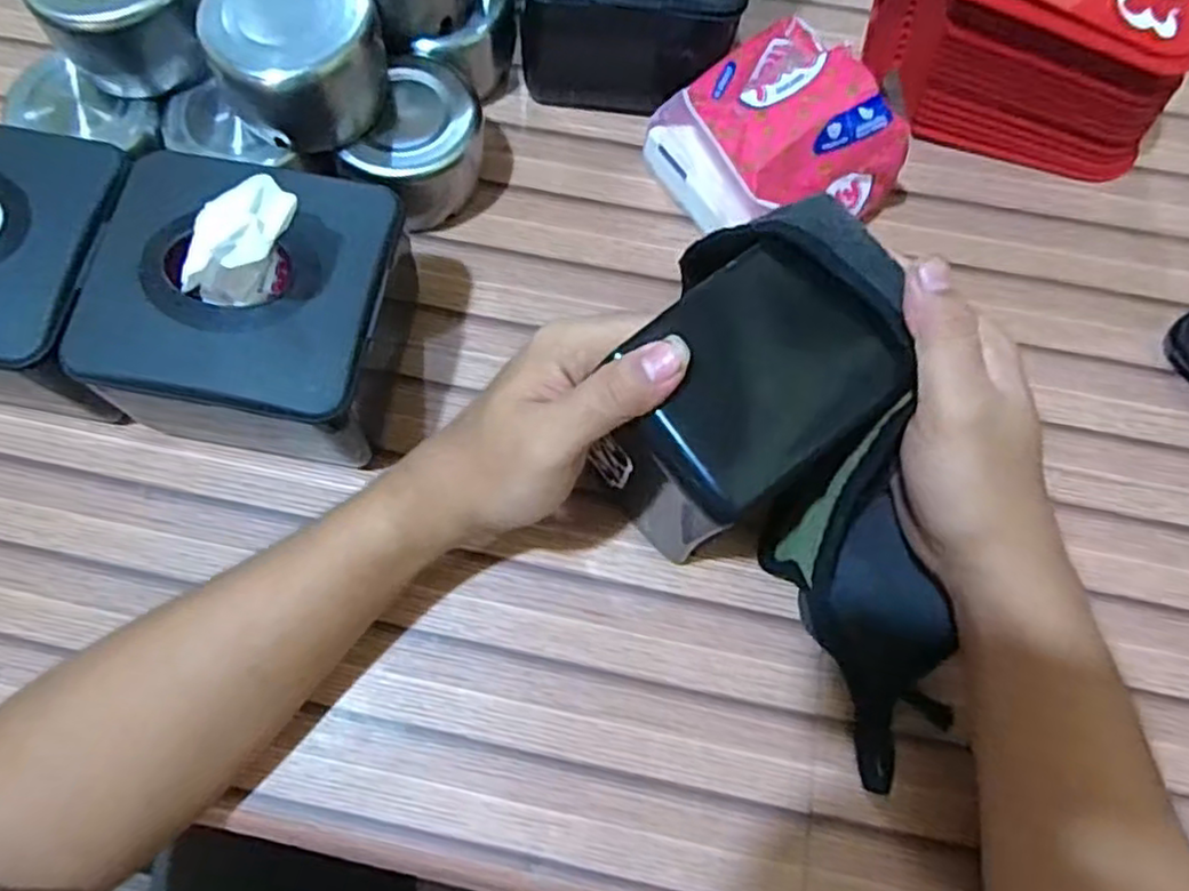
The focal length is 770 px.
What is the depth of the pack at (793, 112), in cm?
41.0
